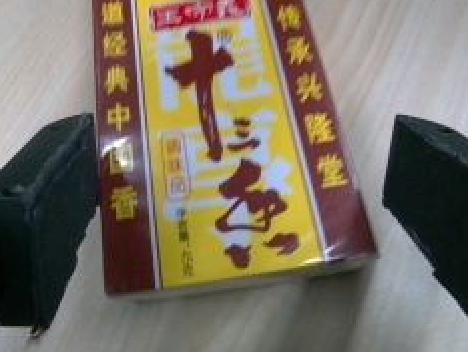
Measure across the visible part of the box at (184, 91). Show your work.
True span ≈ 5.7 cm
Opposite edges: (97, 105), (322, 71)
Span in pixels = √((322 − 97)² + (105 − 71)²) = 228 px
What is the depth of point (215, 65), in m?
0.112
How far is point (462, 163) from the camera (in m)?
0.074
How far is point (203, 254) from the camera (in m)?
0.093
